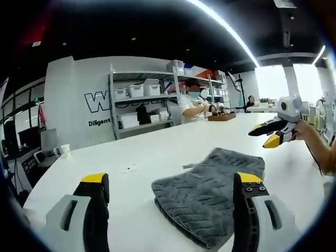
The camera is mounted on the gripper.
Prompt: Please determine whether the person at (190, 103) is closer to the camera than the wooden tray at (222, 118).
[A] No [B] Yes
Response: [A]

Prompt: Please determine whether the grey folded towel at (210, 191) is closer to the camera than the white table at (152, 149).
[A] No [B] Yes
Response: [B]

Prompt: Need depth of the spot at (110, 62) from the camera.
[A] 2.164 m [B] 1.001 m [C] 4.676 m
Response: [A]

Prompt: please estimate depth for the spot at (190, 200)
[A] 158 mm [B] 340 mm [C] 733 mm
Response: [A]

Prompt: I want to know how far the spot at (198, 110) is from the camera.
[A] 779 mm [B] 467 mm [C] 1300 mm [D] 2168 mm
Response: [C]

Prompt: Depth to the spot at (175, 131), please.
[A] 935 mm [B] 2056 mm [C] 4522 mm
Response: [A]

